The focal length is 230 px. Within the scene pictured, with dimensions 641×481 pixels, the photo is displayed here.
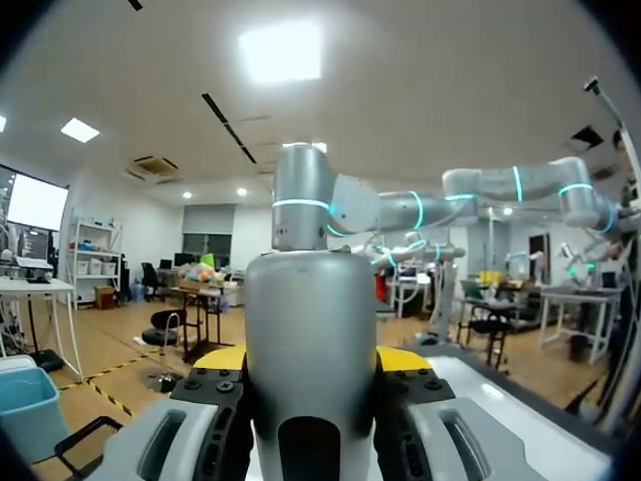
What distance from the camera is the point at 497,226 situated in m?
4.124

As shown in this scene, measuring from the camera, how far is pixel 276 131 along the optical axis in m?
2.627

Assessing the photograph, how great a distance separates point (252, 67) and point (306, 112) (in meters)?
0.904

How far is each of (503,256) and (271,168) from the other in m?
5.151

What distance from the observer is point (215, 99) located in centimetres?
191.7

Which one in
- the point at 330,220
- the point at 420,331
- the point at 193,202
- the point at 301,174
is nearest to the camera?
the point at 301,174

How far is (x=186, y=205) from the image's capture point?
527.3 centimetres

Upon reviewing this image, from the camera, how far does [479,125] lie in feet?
6.624

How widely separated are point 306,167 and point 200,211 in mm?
5742

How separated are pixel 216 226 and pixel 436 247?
4.922 metres

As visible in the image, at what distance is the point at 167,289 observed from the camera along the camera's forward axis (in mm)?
4538

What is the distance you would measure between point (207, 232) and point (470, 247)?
6570 millimetres

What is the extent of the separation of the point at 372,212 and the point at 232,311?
15.968 ft

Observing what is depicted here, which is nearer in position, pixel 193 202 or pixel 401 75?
pixel 401 75

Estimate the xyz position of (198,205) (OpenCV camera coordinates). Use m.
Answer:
(-3.083, -0.897, 5.259)

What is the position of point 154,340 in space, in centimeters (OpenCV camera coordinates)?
(-117.6, 70.0, 121.9)

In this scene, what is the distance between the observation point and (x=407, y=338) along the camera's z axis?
9.620 ft

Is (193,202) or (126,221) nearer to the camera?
(126,221)

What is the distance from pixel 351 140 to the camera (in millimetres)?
2819

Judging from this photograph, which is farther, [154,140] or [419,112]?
[154,140]

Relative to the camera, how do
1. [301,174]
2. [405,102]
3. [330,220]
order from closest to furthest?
[301,174]
[330,220]
[405,102]

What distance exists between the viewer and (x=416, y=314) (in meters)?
4.543

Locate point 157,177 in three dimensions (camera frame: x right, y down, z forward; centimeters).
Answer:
(-320.1, -128.0, 364.6)
